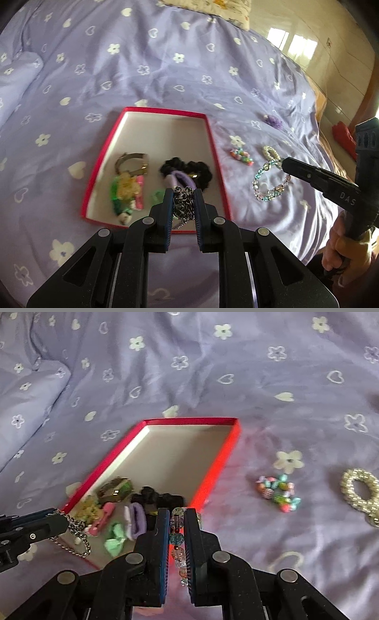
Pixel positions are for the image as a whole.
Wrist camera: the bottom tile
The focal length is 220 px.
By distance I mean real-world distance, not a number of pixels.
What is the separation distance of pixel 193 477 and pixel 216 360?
32.9 centimetres

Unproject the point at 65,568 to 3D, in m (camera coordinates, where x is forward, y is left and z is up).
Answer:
(0.240, 0.162, -0.139)

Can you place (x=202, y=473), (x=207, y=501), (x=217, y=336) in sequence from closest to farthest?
1. (x=207, y=501)
2. (x=202, y=473)
3. (x=217, y=336)

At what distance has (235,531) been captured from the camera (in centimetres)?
23.9

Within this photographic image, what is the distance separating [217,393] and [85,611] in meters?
0.441

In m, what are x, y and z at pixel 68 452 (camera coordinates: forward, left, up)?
(0.474, 0.288, 0.032)

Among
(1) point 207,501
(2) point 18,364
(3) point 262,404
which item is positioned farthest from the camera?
(2) point 18,364

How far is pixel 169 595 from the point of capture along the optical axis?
200mm

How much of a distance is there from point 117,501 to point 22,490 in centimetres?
29.4

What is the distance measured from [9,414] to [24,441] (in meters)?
0.105

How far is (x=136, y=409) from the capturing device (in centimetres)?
51.5

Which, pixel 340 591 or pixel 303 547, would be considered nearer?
pixel 340 591

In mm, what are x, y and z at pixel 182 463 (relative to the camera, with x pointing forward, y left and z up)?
(350, 12, 3)

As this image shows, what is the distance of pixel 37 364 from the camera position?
2.292 feet

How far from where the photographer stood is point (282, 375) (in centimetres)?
41.5

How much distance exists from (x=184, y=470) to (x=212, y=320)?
0.388 metres

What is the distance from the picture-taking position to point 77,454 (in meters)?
0.455

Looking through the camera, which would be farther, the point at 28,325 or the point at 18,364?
the point at 18,364

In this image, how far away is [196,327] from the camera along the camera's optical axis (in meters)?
0.471

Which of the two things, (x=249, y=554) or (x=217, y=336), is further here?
(x=217, y=336)

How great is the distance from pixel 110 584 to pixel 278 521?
20.9 centimetres

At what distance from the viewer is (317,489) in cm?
24.0

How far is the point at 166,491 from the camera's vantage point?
1.043 ft
